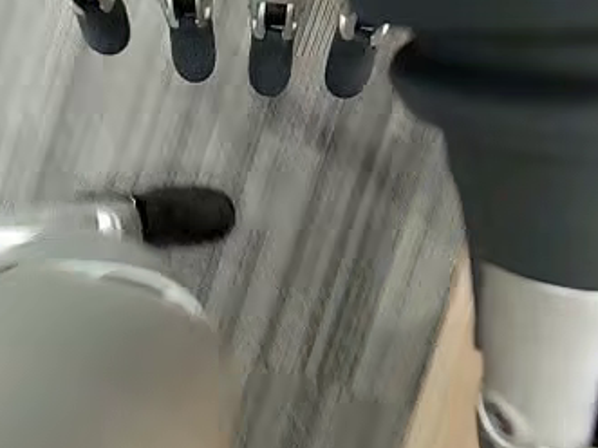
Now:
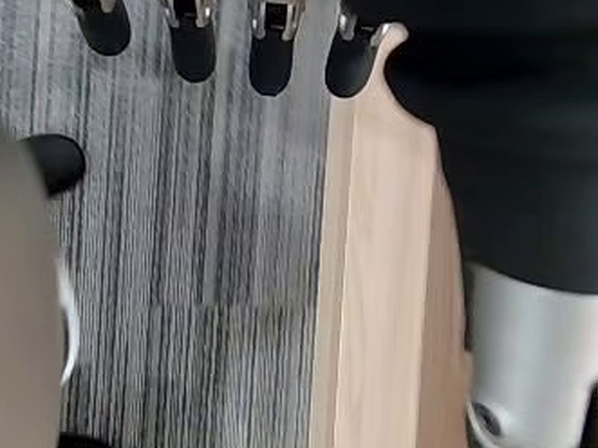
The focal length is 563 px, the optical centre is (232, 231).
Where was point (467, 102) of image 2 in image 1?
on the gripper
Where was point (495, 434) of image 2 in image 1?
on the gripper
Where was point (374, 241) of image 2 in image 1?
hidden
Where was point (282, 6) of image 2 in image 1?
on the gripper
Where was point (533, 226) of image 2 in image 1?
on the gripper
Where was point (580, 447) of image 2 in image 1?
on the gripper
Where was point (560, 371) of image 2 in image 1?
on the gripper
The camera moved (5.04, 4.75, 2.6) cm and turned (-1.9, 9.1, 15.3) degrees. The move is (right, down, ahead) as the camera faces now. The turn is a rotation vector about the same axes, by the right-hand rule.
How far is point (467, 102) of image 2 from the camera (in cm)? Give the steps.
Match in image 1: it moves with the camera, so can't triangulate
Depth by eye ≈ 5.4 cm
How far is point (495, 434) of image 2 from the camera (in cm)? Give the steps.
Match in image 1: it moves with the camera, so can't triangulate
Depth by eye ≈ 7.6 cm
